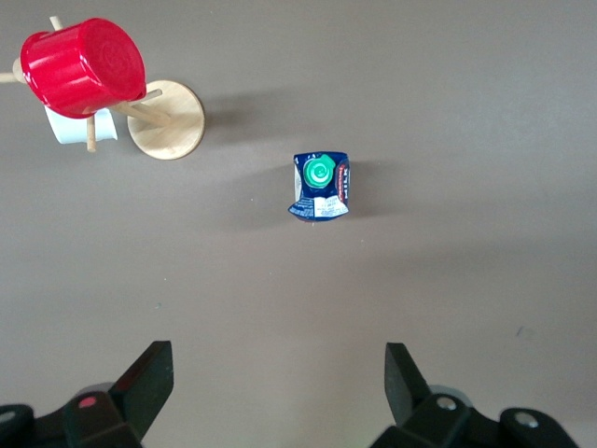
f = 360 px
At which pixel can you see the round wooden disc, and how far away, in millimeters? (Use 'None' if it's out of view.)
=> [165, 119], 560 mm
